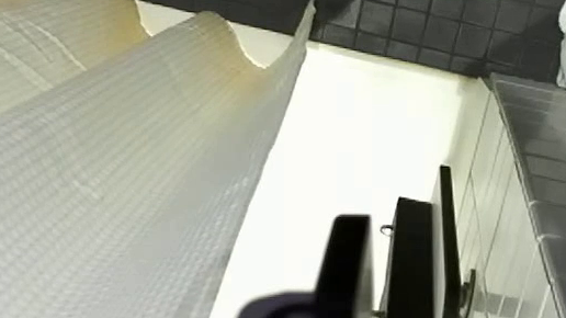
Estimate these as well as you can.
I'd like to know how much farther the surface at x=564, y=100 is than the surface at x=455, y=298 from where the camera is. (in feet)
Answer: The surface at x=564, y=100 sits 1.8 ft further back.
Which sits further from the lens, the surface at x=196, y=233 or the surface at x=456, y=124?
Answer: The more distant is the surface at x=456, y=124.
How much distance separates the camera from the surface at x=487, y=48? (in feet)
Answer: Somewhere near 4.1 ft.
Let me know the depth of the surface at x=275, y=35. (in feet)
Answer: I'd estimate 4.3 ft.
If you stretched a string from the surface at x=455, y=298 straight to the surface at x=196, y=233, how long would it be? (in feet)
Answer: Roughly 0.7 ft in a straight line.
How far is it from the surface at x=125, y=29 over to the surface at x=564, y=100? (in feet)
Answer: Straight line: 2.2 ft.
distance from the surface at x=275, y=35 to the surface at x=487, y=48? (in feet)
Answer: They're about 1.1 ft apart.
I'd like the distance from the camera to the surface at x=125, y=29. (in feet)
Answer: It's about 4.2 ft away.
